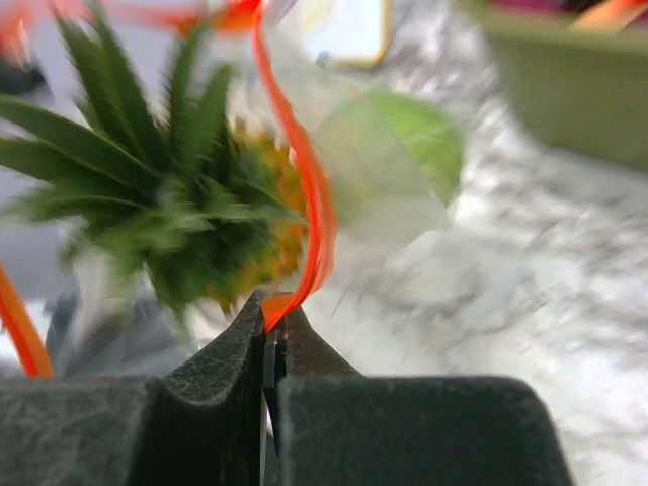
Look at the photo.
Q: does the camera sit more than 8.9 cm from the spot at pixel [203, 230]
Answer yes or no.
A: yes
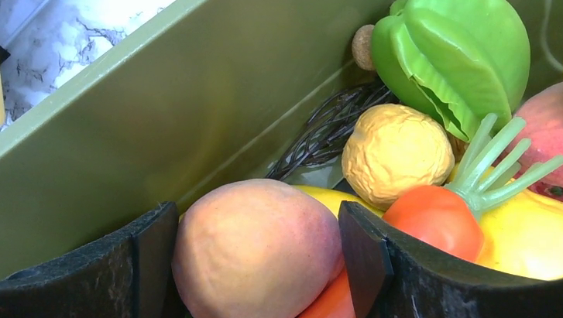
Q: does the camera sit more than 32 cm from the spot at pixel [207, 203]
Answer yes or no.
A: no
